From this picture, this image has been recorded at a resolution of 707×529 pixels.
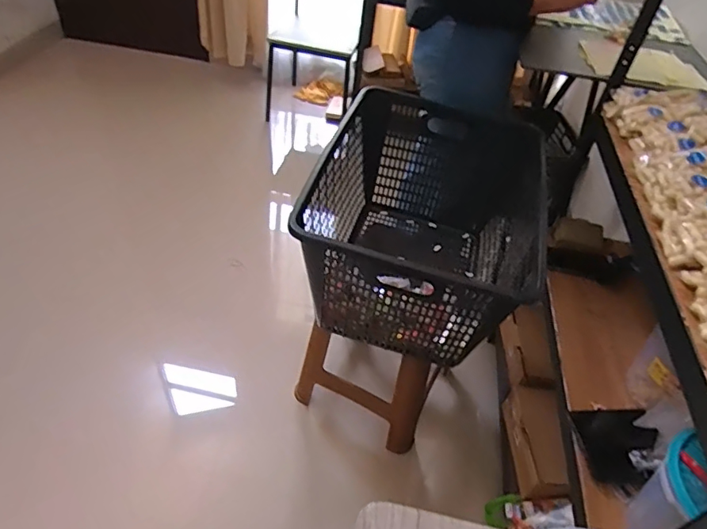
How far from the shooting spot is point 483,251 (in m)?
1.283

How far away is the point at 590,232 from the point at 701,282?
26.26 inches

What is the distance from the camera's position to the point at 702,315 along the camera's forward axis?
0.658 metres

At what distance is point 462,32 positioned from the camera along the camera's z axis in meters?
1.427

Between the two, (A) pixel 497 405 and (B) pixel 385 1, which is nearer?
(A) pixel 497 405

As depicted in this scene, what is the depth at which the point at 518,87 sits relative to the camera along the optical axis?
2.518 meters

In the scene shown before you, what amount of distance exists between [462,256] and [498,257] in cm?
11.2

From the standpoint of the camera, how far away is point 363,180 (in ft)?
4.393

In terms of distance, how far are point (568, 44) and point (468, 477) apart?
52.98 inches

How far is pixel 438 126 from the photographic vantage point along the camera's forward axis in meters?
1.294

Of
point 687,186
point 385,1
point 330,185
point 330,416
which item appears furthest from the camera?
point 385,1

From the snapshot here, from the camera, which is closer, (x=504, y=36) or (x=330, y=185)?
(x=330, y=185)

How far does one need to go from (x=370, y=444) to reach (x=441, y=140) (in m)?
0.986

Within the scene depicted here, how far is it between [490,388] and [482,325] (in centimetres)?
72.1

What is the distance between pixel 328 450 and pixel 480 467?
0.512 metres

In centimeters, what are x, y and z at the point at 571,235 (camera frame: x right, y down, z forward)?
(57.6, -7.7, 134.1)

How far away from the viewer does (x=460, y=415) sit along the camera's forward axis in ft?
5.194

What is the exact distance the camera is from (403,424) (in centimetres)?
135.4

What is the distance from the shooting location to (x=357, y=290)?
91.6cm

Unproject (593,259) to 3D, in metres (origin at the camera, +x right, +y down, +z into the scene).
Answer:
(0.625, -0.013, 1.319)

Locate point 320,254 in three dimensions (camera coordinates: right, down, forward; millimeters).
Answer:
(-57, -17, 872)

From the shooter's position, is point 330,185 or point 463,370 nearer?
point 330,185

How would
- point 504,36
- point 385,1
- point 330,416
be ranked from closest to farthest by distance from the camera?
point 504,36
point 330,416
point 385,1
